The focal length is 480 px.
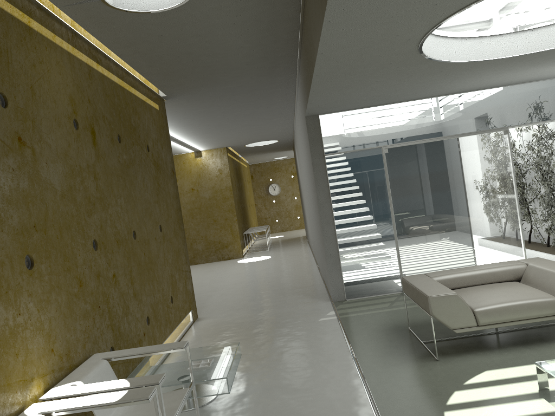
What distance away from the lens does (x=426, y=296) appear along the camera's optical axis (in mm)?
4219

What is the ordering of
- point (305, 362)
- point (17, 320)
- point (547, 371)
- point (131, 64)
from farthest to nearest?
point (131, 64)
point (305, 362)
point (547, 371)
point (17, 320)

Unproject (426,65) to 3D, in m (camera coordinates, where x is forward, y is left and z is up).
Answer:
(4.81, -1.49, 1.43)

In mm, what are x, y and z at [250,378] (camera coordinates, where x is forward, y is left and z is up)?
(4425, 252, -1574)

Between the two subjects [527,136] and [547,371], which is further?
[527,136]

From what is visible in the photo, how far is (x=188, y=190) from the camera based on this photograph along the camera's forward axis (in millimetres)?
14136

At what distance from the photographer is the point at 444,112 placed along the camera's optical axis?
683 centimetres

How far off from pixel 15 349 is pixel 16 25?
2107 mm

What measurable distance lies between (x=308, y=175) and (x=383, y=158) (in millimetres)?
1972

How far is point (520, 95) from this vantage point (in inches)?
268

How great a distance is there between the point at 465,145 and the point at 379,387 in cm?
419

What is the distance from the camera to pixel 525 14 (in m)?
4.53

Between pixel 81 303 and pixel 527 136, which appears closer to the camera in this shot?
pixel 81 303

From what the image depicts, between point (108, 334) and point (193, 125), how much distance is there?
6410 millimetres

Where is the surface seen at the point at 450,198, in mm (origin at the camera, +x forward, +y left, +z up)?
(6823, -2458, 135)

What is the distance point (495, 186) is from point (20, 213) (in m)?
6.06

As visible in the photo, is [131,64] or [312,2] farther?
[131,64]

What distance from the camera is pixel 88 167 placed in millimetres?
4039

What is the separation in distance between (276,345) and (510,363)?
238cm

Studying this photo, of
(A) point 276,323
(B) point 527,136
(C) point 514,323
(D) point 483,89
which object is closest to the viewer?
(C) point 514,323

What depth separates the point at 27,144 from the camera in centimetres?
314

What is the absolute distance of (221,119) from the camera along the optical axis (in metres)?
9.48

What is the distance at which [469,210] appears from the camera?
22.4 feet
